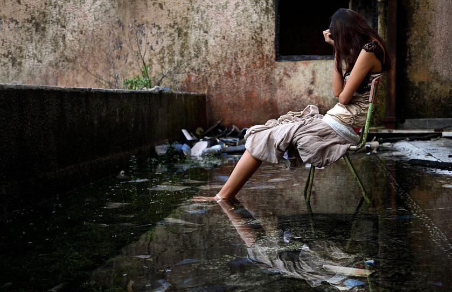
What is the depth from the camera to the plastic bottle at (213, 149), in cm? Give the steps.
Edges: (203, 152), (222, 148)
Physical size across the line of sight: about 30.4 cm
Size in the image = sqrt((222 - 203)^2 + (152 - 148)^2) = 19 px
Focal length: about 480 px
Depth = focal length * physical size / size in the image = 480 * 30.4 / 19 = 768.0 cm
